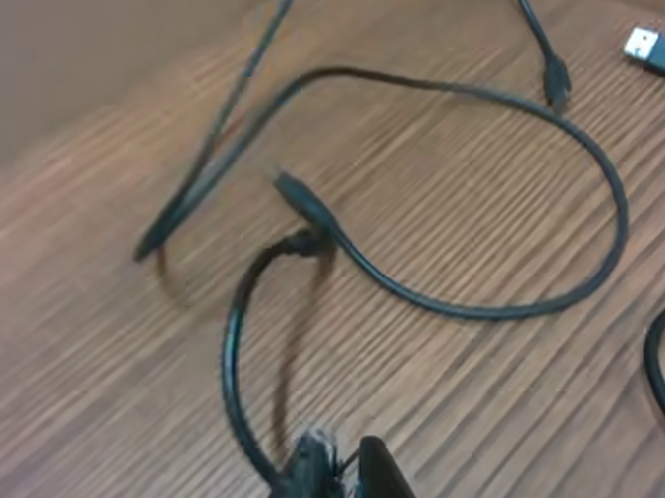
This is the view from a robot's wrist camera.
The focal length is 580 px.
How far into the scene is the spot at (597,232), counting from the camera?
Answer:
23.0 cm
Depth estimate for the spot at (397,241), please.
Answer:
24.4 cm
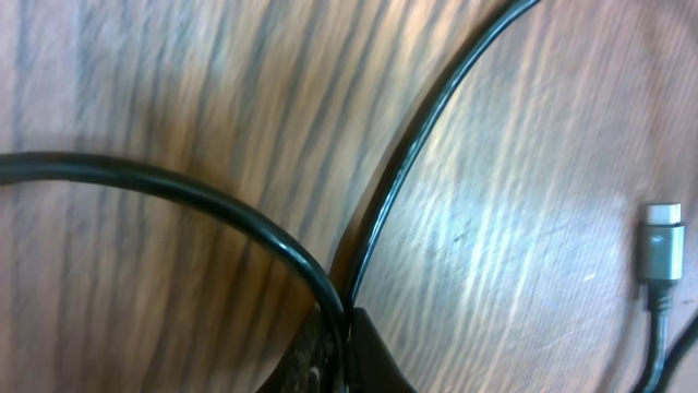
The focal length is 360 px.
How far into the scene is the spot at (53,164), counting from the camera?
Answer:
7.1 cm
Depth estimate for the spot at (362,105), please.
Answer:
9.0 cm
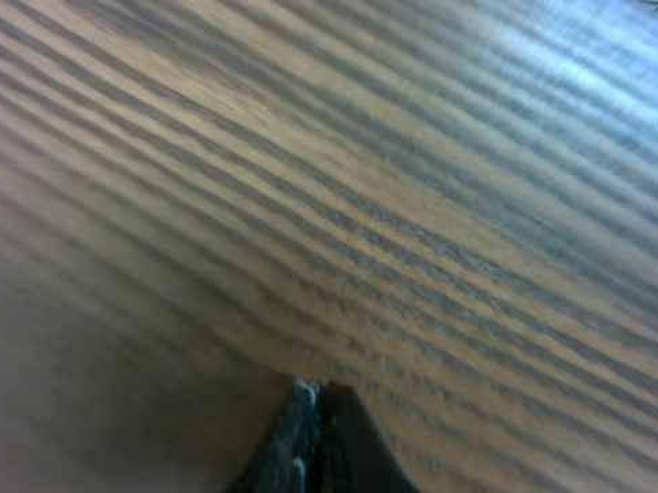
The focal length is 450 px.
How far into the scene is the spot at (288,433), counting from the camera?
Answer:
7.0 cm
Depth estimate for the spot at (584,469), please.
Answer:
9.3 cm
